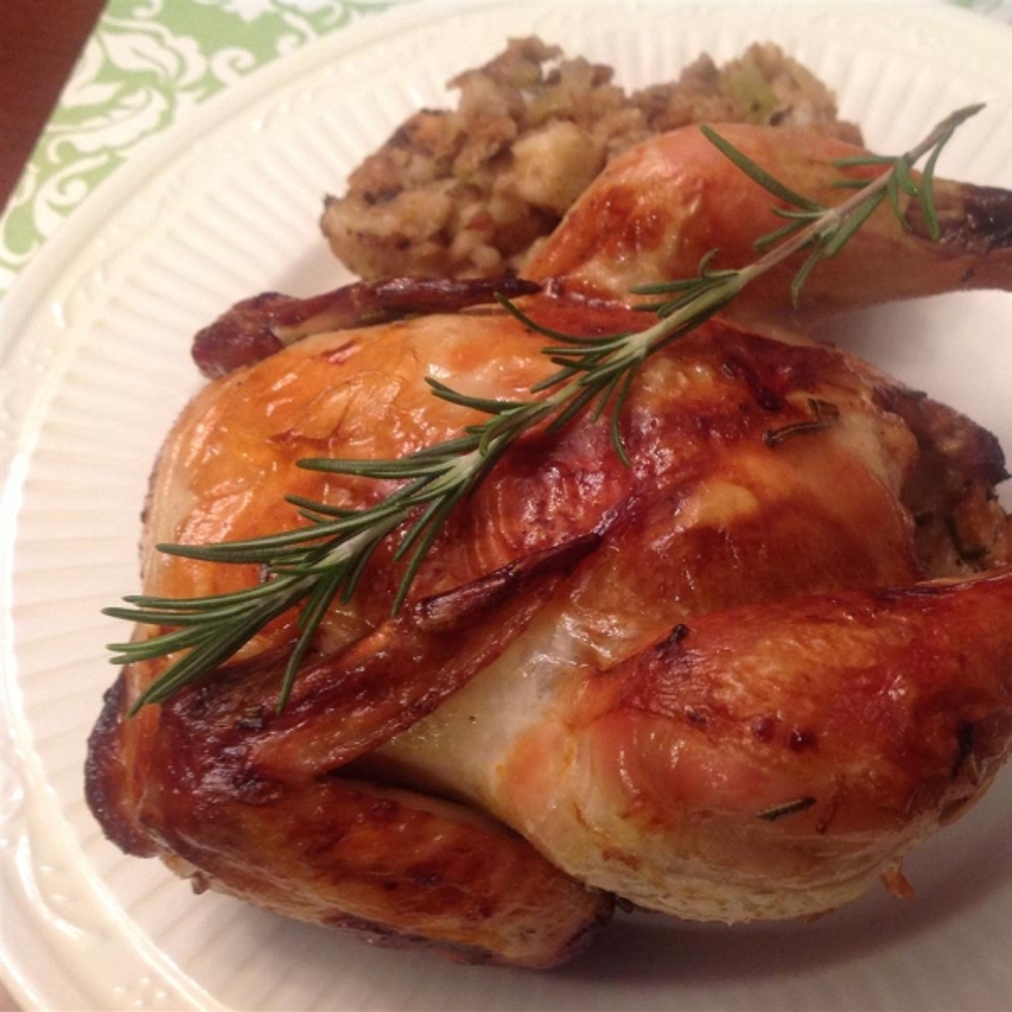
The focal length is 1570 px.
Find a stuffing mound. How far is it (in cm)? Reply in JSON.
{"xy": [538, 156], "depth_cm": 30.1}
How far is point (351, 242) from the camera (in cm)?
30.8
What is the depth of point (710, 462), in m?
0.22
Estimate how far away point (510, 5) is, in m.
0.36
